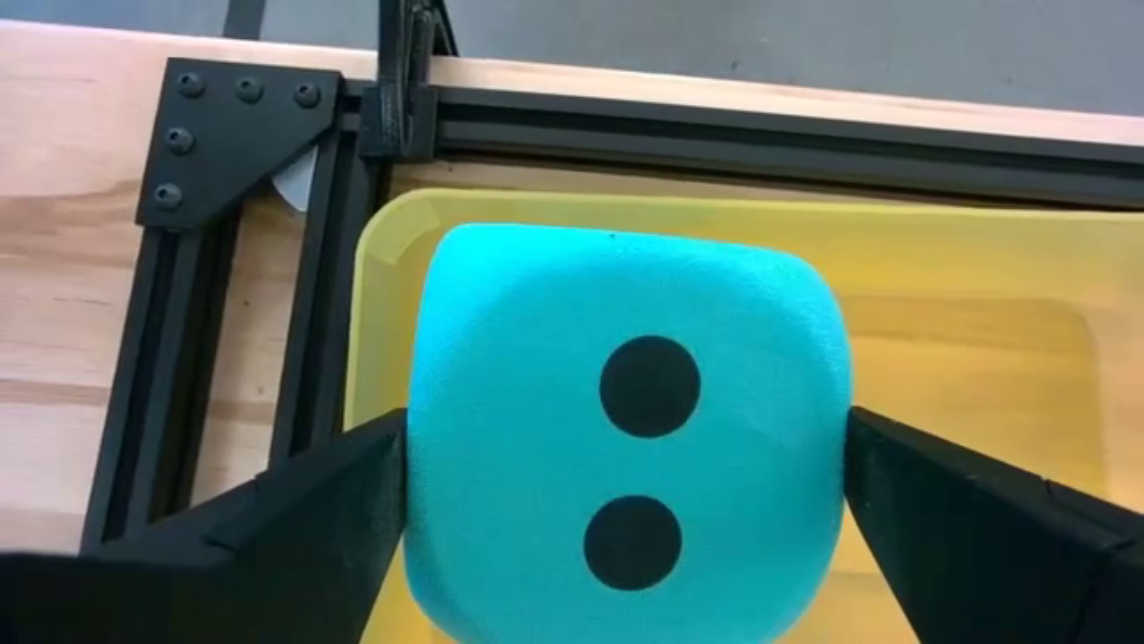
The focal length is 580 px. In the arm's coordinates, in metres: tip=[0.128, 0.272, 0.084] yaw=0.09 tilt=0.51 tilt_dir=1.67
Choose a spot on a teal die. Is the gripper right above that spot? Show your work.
Teal die: at (624, 430)
Going straight down, the gripper lands at: (630, 428)
Error right in the image ≈ -0.002 m
Error up in the image ≈ 0.000 m
Image right, in the arm's axes = (cos(yaw), sin(yaw)) = (cos(0.09), sin(0.09)) = (0.996, 0.090)
Image up, in the arm's axes = (-sin(yaw), cos(yaw)) = (-0.090, 0.996)
Move = error right × image right + error up × image up = -0.002 × (0.996, 0.090) + 0.000 × (-0.090, 0.996) = (-0.002, 0.000) m
New position = tip + move = (0.128, 0.272) + (-0.002, 0.000) = (0.126, 0.272) m
Distance to move = √((-0.002)² + 0.000²) = 0.002 m
Lined up (within 0.02 m)? 0.002 < 0.02, so yes
